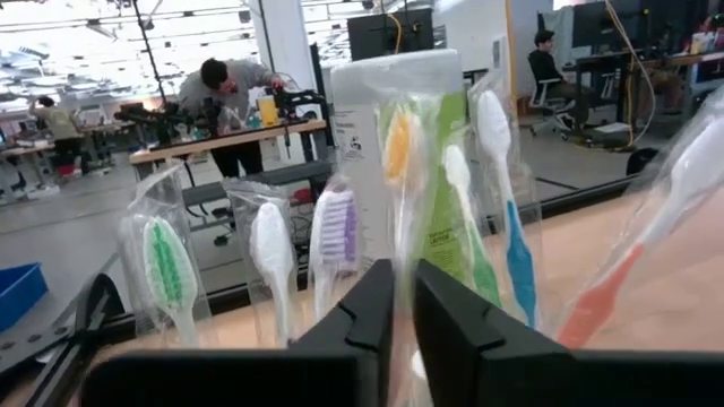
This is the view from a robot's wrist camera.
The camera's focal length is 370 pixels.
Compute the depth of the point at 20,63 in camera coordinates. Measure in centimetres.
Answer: 445.5 cm
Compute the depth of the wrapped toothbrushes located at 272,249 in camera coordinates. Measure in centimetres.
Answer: 14.2 cm
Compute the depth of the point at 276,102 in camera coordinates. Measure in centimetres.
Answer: 259.9 cm
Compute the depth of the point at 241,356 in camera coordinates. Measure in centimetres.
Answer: 3.6 cm
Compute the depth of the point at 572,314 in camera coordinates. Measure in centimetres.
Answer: 14.9 cm
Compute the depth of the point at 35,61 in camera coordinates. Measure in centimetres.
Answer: 448.6 cm
